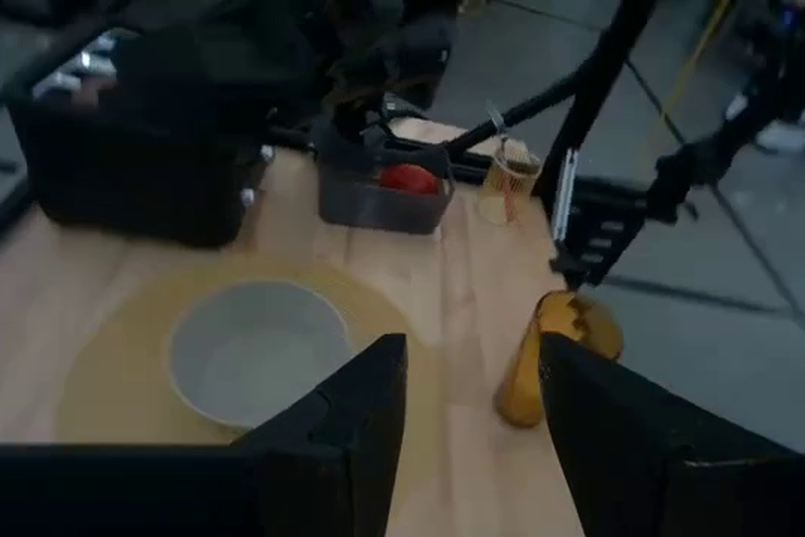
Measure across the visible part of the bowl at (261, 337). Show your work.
True size: about 16.5 cm
Edge pixels: (182, 399), (323, 296)
Size in pixels = sqrt((323 - 182)^2 + (399 - 296)^2) = 175 px
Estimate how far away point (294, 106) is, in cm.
26.3
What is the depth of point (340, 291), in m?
0.62
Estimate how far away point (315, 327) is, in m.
0.53
